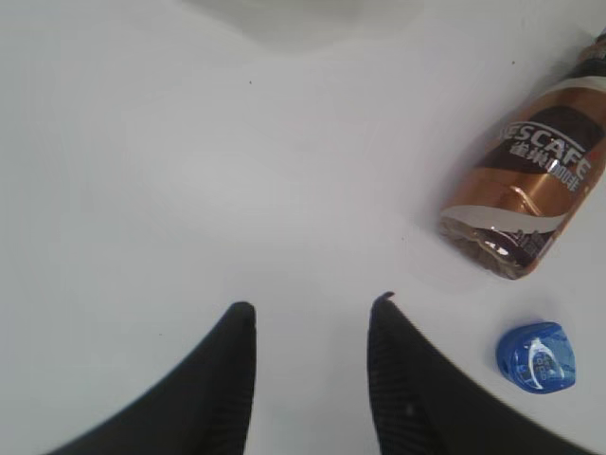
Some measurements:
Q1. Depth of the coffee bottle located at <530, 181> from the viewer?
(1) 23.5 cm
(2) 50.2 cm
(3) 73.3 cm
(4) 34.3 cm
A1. 1

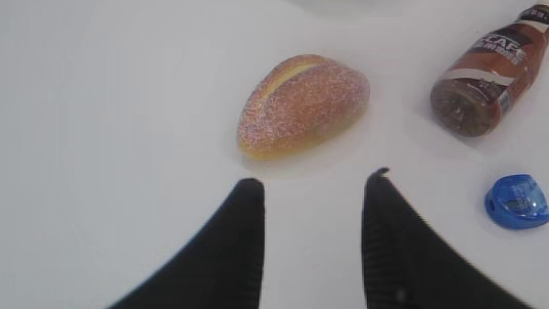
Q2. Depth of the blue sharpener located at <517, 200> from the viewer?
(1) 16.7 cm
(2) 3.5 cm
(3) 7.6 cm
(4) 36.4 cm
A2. 4

